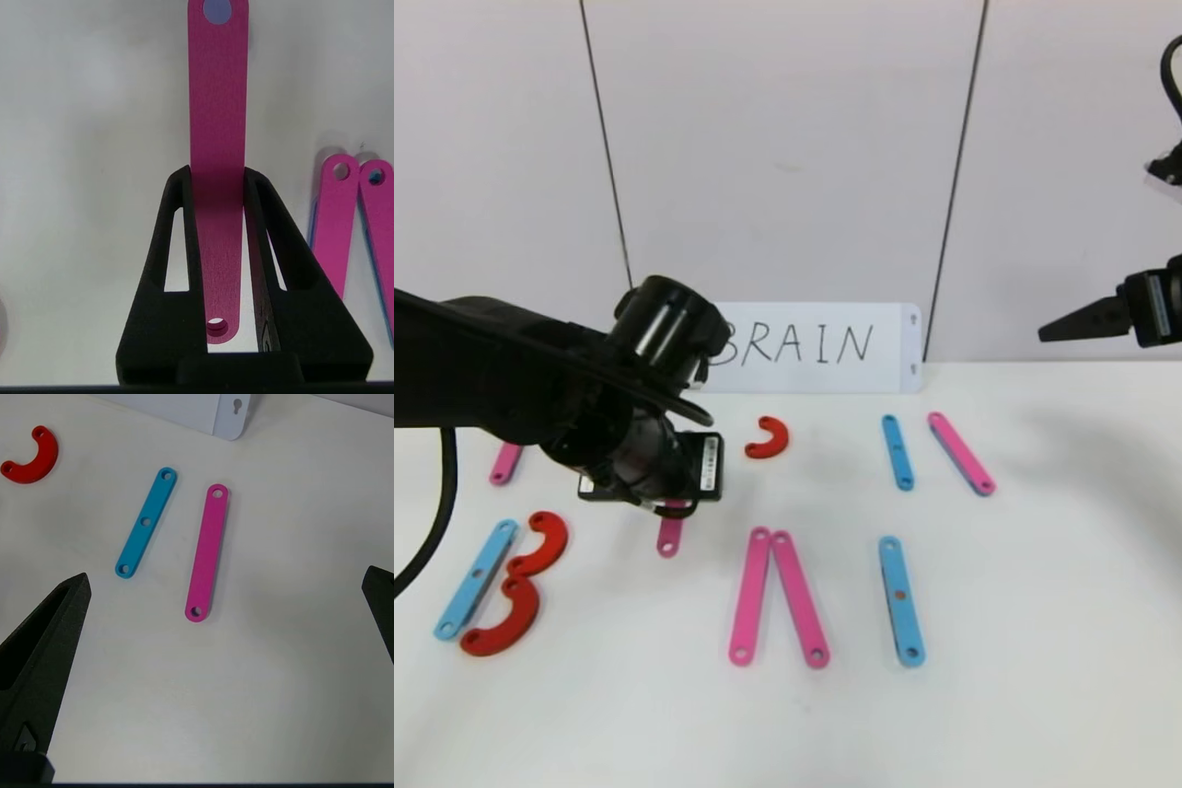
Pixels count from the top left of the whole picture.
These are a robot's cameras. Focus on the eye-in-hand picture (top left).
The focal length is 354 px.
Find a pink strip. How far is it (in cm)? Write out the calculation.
Location: (218, 110)
Opposite edges: (190, 172), (243, 172)
Apparent size = 243 - 190 = 53 px
Physical size ≈ 1.8 cm
Distance from the camera = focal length * physical size / apparent size = 354 * 1.8 / 53 = 12.0 cm
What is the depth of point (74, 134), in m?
0.185
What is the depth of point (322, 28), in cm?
18.4
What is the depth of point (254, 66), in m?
0.185
